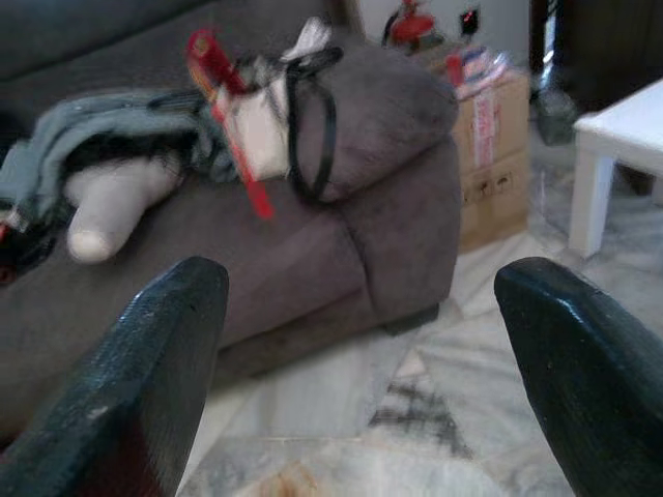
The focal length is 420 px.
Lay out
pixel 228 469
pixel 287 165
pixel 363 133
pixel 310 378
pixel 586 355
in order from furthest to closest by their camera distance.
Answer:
1. pixel 310 378
2. pixel 228 469
3. pixel 287 165
4. pixel 363 133
5. pixel 586 355

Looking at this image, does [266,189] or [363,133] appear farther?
[266,189]

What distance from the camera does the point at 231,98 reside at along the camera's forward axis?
2.365 ft

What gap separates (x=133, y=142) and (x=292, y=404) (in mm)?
636

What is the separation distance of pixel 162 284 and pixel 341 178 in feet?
1.924

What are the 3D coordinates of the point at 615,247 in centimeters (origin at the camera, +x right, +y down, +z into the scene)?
(66.8, 0.6, 97.6)

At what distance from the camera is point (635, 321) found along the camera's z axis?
0.220ft

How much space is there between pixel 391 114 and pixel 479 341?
548 mm

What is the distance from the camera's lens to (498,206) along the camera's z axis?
1032 millimetres

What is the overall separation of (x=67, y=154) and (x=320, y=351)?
2.211 ft

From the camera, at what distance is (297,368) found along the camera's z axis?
99.3cm

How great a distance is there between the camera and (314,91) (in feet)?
2.457

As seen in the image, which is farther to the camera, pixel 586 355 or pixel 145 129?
pixel 145 129

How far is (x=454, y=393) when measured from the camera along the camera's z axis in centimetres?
84.2

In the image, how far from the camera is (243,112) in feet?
2.417

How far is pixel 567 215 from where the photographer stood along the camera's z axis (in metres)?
1.097

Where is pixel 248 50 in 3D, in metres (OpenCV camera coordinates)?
(-0.198, -0.458, 0.974)

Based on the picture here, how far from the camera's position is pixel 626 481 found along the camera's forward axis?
0.198 ft

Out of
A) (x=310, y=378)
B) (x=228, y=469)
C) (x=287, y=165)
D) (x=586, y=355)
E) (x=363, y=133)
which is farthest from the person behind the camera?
(x=310, y=378)

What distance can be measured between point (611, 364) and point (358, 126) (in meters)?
0.609

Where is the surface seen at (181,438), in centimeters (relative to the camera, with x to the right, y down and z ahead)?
(-2.7, 3.4, 7.3)

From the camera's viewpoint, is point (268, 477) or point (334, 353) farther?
point (334, 353)
